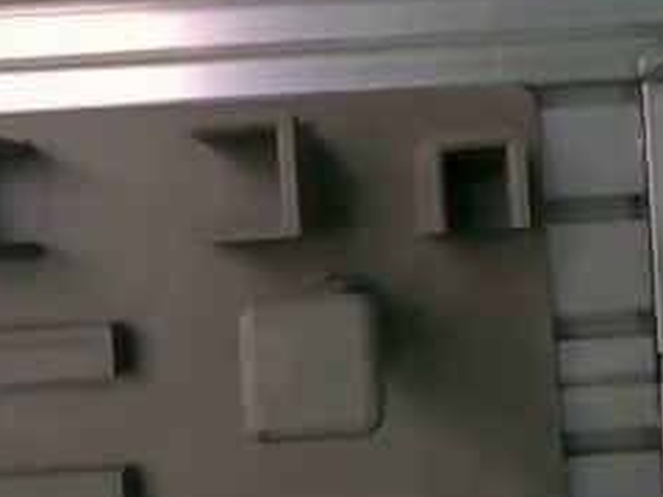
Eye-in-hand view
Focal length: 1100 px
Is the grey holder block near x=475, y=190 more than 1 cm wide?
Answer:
Yep
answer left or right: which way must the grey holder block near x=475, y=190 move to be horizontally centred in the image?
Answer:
Left
